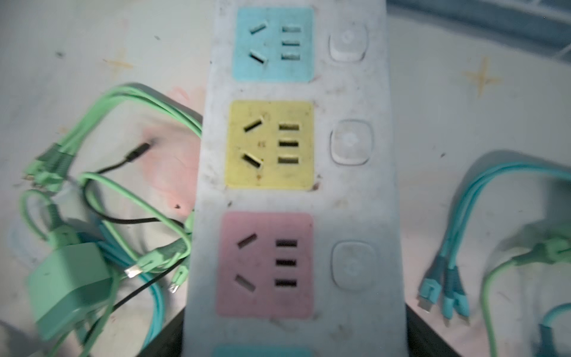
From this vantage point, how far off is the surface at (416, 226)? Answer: 162 mm
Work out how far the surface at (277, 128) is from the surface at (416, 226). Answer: 149 mm
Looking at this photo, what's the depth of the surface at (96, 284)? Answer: 142 mm
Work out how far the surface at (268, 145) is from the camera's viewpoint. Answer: 67 mm
